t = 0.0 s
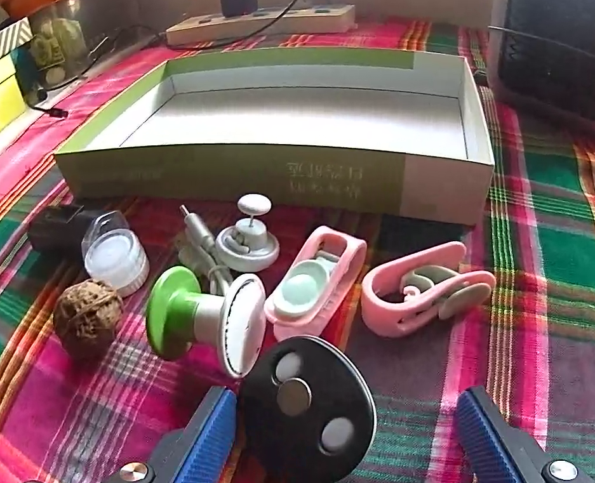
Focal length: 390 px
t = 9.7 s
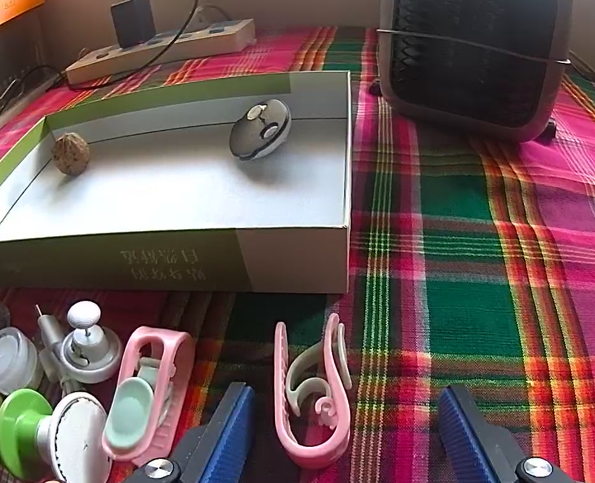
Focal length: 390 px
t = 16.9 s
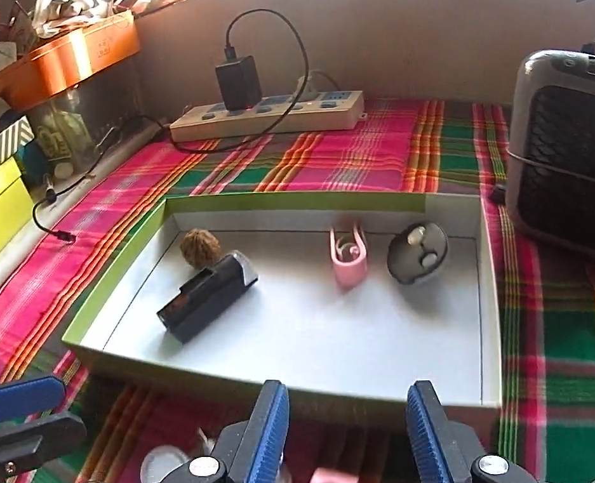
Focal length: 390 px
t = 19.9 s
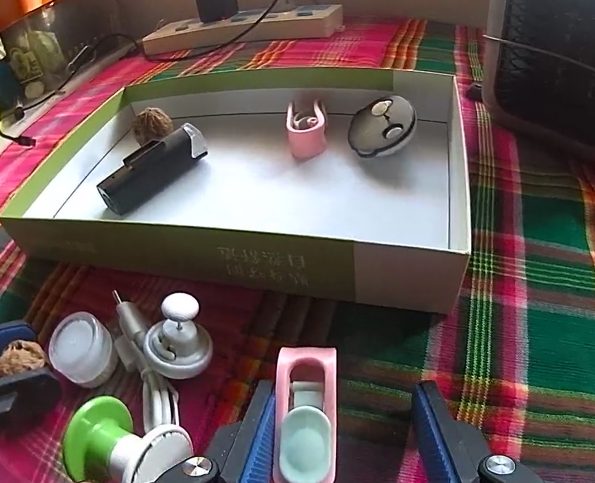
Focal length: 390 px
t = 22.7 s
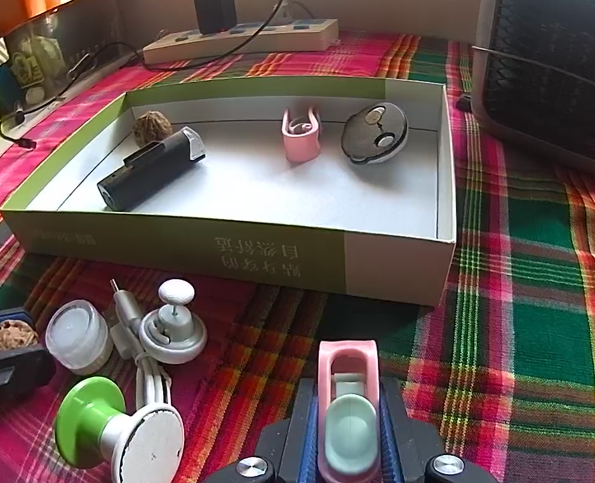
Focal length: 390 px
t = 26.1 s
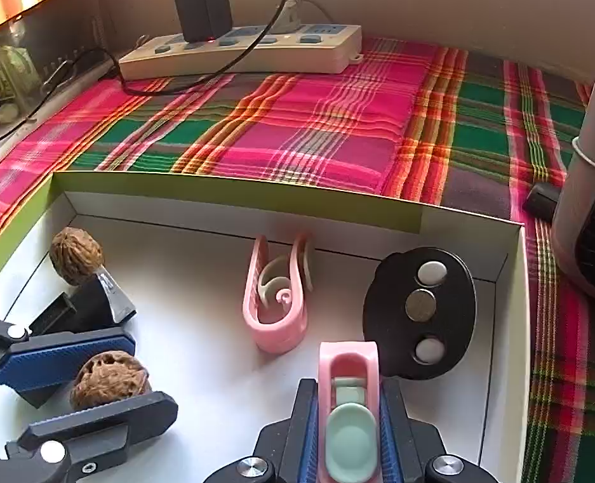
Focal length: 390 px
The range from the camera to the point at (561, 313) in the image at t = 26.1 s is 134 millimetres.
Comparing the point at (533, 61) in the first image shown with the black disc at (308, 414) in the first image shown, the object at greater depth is the point at (533, 61) in the first image shown.
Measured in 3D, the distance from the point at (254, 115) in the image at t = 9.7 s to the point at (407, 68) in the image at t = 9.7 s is 97 millimetres.
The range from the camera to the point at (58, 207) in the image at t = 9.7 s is 220 millimetres.
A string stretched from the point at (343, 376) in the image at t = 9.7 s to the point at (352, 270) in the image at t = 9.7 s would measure 54 millimetres.
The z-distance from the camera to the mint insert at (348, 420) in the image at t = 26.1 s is 98 millimetres.
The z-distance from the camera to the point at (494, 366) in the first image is 119 millimetres.
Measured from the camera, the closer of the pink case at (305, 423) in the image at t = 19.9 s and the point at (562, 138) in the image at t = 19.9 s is the pink case at (305, 423) in the image at t = 19.9 s.
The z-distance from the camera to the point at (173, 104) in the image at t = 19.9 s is 273 millimetres.
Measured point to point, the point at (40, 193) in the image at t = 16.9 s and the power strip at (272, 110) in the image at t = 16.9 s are 394 millimetres apart.
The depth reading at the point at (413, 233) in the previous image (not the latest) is 174 millimetres.
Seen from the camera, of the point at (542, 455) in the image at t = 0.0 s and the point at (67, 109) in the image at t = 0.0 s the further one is the point at (67, 109) in the image at t = 0.0 s.
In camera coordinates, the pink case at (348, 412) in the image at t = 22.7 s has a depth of 99 millimetres.
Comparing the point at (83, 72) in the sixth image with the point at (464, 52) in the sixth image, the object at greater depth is the point at (83, 72) in the sixth image.
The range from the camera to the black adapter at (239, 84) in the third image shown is 468 millimetres.
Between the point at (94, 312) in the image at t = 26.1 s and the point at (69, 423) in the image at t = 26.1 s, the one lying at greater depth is the point at (94, 312) in the image at t = 26.1 s.
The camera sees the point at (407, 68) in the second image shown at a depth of 219 millimetres.
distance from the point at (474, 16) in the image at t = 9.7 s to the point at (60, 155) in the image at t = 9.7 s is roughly 268 millimetres
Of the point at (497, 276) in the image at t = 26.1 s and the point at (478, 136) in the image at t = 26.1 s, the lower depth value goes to the point at (497, 276) in the image at t = 26.1 s.
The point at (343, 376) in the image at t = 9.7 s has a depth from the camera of 116 millimetres.
